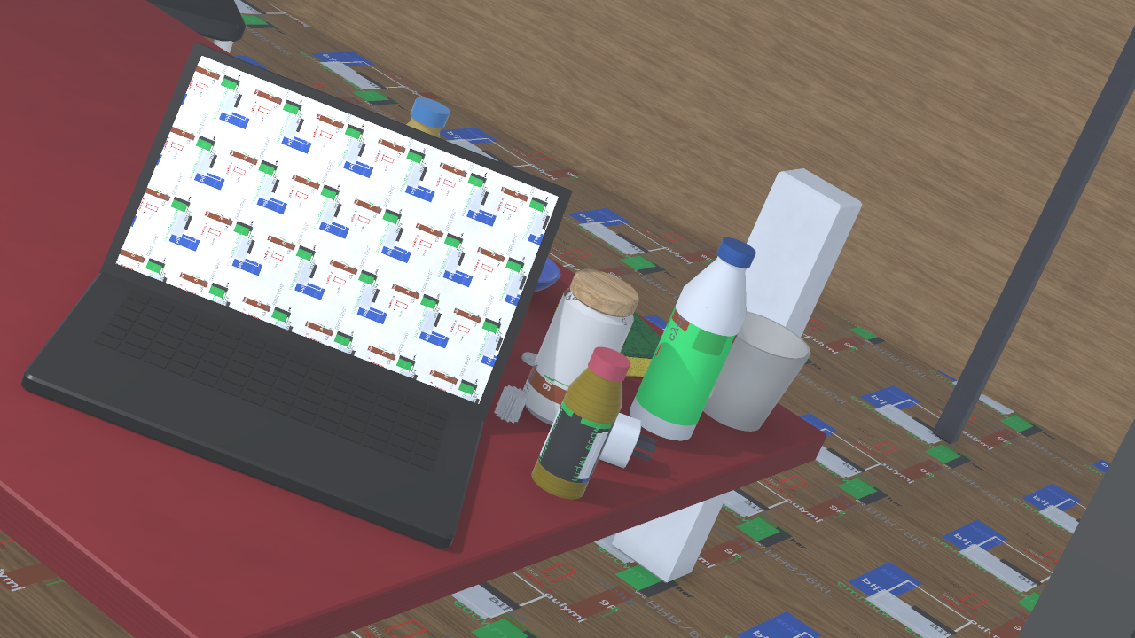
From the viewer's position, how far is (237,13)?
358.9 cm

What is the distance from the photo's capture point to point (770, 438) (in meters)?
2.05

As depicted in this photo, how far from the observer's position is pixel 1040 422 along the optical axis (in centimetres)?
472.8

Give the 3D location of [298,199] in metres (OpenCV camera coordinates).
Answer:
(-0.212, -0.094, 1.831)

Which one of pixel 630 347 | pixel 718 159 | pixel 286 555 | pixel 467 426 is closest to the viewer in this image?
pixel 286 555

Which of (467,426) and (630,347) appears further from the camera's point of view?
(630,347)

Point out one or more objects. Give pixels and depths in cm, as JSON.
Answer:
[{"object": "gear", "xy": [511, 404], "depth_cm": 186.9}, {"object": "laptop", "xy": [309, 297], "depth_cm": 182.4}]

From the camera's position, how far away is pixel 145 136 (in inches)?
84.05

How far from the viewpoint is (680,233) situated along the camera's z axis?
195.31 inches

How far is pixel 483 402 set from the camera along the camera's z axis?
1.83m

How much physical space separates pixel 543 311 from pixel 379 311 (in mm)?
315

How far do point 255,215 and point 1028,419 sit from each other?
10.346 ft

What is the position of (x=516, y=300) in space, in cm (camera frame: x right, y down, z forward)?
(-4.0, -1.4, 184.3)

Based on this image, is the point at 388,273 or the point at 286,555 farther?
the point at 388,273

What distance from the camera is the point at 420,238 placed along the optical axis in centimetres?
183.9

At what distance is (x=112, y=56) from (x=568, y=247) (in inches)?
93.24

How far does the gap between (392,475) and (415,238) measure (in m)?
0.24

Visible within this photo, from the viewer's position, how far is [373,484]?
1660 mm
